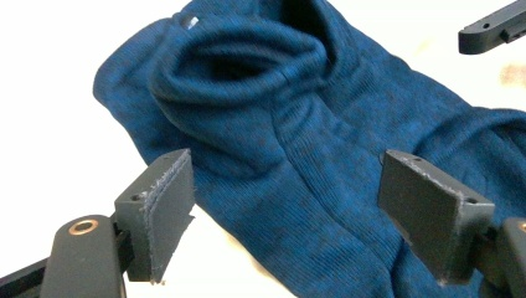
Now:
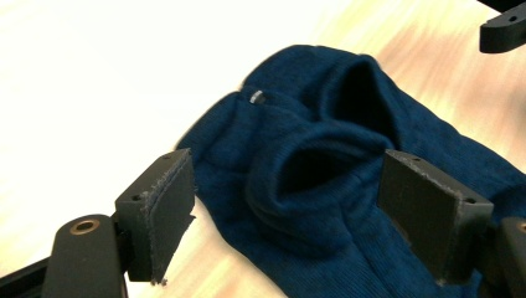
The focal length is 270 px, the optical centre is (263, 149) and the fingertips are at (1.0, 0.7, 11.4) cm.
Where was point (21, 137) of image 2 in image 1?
out of view
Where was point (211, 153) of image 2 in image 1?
[134, 76]
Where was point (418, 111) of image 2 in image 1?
[366, 42]
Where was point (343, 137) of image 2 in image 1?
[268, 38]
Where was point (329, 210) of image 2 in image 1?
[258, 121]
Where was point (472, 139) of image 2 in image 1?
[422, 73]
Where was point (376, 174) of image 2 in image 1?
[302, 72]
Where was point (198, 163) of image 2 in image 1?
[120, 86]
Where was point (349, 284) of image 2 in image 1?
[283, 204]
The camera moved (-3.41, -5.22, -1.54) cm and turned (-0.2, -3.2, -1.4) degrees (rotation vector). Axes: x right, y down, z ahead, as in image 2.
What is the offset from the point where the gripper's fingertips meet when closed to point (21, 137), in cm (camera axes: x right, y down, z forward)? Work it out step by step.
Same point in image 1: out of view, so can't triangulate
Depth ≈ 20.2 cm
Right of the camera ≈ -18.3 cm
Down from the camera ≈ -0.9 cm
From the fingertips = (right, down, depth) - fingertips = (-18.3, -0.9, 20.2) - (1.0, 0.7, 11.4) = (-19.3, -1.6, 8.8) cm
Would the fingertips close on that exact spot? no
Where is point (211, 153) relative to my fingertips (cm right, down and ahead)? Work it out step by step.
Same point in image 1: (134, 76)
Lens distortion: small
Without the rotation = (134, 76) rotated by (0.2, 3.2, 1.4) degrees = (154, 74)
Shift in y = 74 - 153 = -79 px
Pixels from centre = 74 - 149 = -75 px
Depth = (focal length * move down - pixels from centre * move ahead) / shift = (270 * (-5.22) - (-75) * (-1.54)) / (-79) = (-1409.4 - 115.5) / (-79) = -1524.9 / (-79) = 19.3 cm
Right of the camera = (x - centre x) * depth / focal length = (211 - 263) * 19.3 / 270 = -3.7 cm
Down from the camera = (y - centre y) * depth / focal length = (153 - 149) * 19.3 / 270 = 0.3 cm
From the fingertips = (right, down, depth) - fingertips = (-3.7, 0.3, 19.3) - (1.0, 0.7, 11.4) = (-4.7, -0.4, 7.9) cm
Would the fingertips close on that exact spot? no
